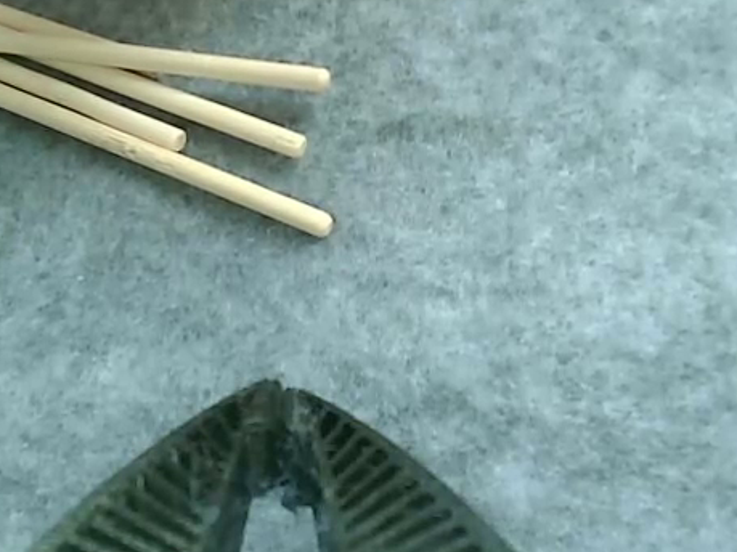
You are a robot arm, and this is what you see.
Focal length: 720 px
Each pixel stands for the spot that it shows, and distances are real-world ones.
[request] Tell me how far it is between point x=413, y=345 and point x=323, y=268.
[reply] 0.026 meters
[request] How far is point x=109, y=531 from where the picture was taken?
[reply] 0.088 meters
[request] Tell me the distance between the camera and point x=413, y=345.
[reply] 0.152 meters
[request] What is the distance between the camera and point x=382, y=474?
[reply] 0.104 meters
